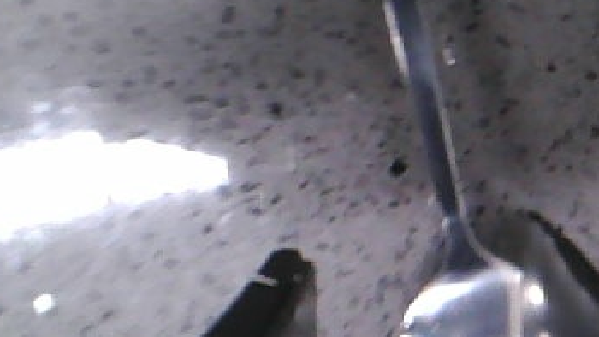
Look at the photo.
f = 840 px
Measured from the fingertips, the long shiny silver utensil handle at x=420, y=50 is 6.1 centimetres away.
